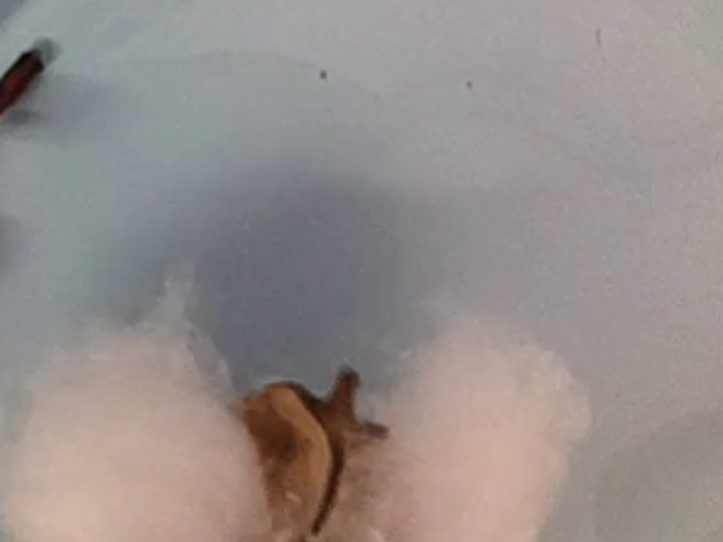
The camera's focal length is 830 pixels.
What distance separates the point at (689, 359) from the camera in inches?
5.5

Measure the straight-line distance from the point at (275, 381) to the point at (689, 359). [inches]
2.9

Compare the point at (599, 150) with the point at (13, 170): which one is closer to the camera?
point at (13, 170)

